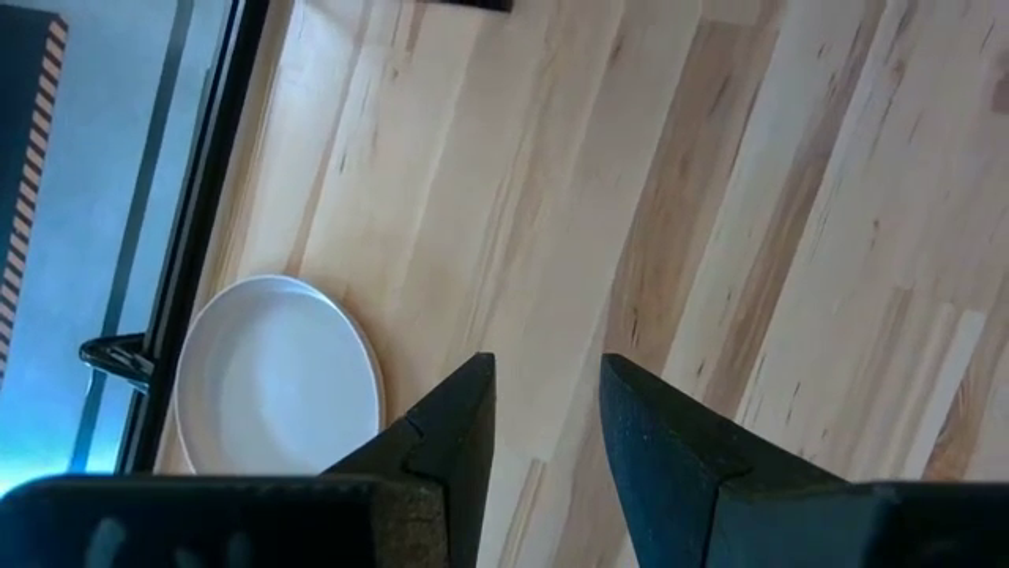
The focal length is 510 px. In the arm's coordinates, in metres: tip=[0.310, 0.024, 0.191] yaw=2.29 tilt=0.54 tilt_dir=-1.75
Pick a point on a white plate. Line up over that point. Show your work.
White plate: at (276, 379)
Going straight down, the gripper lands at: (647, 341)
Gap right in the picture ≈ -0.274 m
Gap up in the picture ≈ -0.032 m
Picture right, in the arm's axes = (cos(yaw), sin(yaw)) = (cos(2.29), sin(2.29)) = (-0.659, 0.752)
Picture up, in the arm's axes = (-sin(yaw), cos(yaw)) = (-0.752, -0.659)
Move = gap right × picture right + gap up × picture up = -0.274 × (-0.659, 0.752) + (-0.032) × (-0.752, -0.659) = (0.205, -0.185) m
Target = tip + move = (0.310, 0.024) + (0.205, -0.185) = (0.515, -0.161) m
Length of the move = √(0.205² + (-0.185)²) = 0.276 m
Lined up before the move (within 0.02 m)? 0.276 ≥ 0.02, so no
